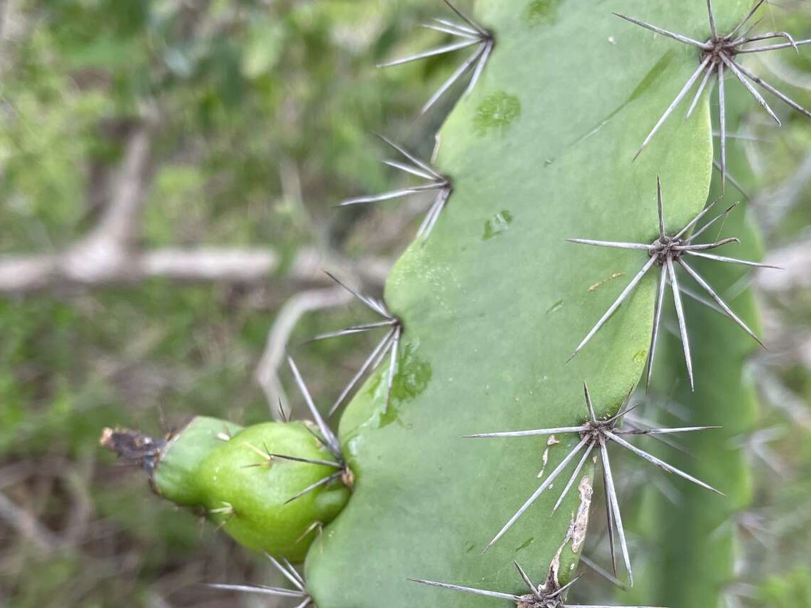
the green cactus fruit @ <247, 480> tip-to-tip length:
4cm
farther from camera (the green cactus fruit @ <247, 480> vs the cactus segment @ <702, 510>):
the cactus segment
